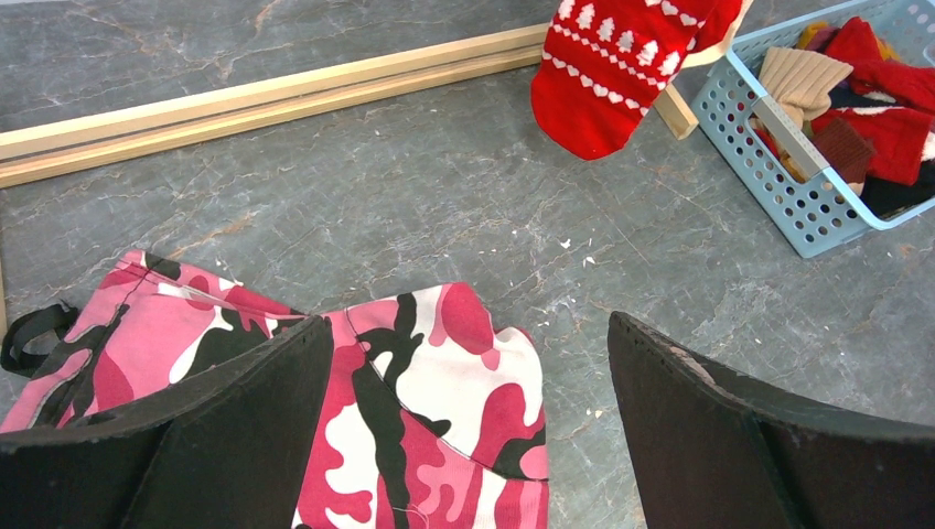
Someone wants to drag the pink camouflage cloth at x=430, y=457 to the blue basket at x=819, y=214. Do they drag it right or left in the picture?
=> Right.
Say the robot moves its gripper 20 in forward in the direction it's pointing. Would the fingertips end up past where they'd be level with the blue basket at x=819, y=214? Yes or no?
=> Yes.
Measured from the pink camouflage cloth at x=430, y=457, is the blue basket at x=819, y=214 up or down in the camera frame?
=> Up.
